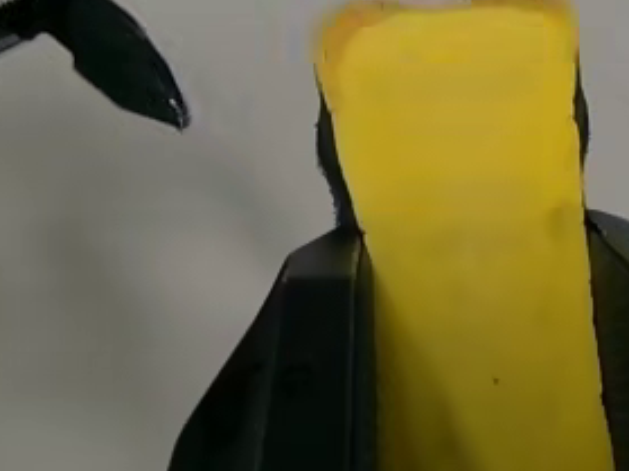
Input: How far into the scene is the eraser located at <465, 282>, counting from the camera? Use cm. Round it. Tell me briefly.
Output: Close to 8 cm.
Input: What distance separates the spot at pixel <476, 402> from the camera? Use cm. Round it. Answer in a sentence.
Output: The spot at pixel <476, 402> sits about 8 cm away.
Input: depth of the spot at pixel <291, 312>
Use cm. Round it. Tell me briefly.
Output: 8 cm.
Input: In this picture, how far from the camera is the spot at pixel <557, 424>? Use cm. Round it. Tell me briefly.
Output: Approximately 8 cm.
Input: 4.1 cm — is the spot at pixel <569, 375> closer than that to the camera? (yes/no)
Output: no
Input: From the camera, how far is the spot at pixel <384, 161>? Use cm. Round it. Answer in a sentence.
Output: The spot at pixel <384, 161> sits about 9 cm away.
